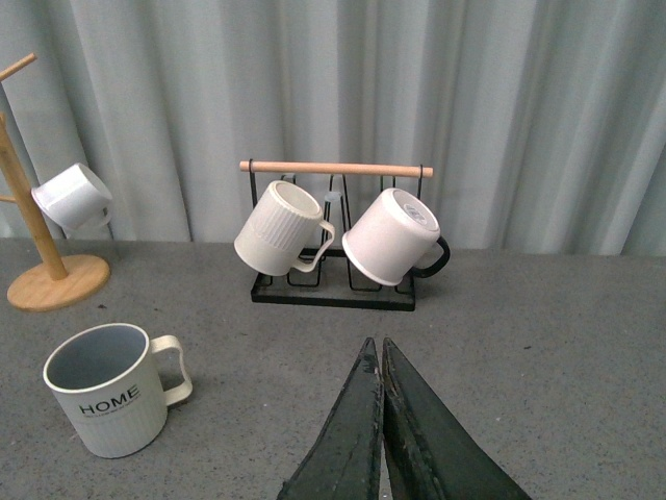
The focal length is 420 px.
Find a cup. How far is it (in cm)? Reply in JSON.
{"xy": [128, 421], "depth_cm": 35.6}
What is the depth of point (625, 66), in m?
0.561
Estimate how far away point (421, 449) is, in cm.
6.5
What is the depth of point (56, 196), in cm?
53.6
